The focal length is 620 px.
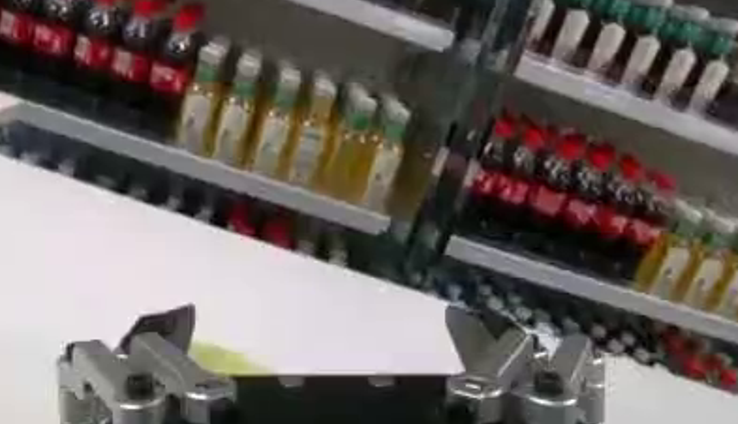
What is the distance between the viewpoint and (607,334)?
1486mm

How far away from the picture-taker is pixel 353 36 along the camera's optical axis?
1.355 meters

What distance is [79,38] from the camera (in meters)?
1.007

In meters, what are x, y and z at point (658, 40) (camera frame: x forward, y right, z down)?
(1.209, 0.532, -0.322)

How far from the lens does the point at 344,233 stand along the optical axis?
135.0 centimetres

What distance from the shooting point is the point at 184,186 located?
130.0 centimetres

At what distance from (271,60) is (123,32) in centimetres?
29.7

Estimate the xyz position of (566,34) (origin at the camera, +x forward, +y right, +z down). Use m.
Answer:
(1.182, 0.360, -0.331)

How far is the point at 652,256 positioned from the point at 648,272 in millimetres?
34

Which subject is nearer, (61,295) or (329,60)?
(61,295)

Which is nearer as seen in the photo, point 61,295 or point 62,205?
point 61,295

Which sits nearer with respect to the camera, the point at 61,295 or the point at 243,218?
the point at 61,295

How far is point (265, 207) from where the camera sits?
4.189ft

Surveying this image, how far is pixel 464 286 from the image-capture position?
1425 millimetres

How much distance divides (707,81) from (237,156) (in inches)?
35.40

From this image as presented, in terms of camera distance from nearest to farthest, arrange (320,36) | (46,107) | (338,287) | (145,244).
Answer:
(145,244), (338,287), (46,107), (320,36)

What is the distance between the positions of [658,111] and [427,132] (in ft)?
1.438

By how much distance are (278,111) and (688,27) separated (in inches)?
30.94

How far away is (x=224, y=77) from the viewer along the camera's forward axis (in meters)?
1.097

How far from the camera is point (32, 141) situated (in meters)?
1.206

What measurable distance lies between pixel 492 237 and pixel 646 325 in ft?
1.695

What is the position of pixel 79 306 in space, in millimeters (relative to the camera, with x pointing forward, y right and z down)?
(408, -199, 65)

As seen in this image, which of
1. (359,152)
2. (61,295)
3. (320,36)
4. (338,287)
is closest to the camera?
(61,295)
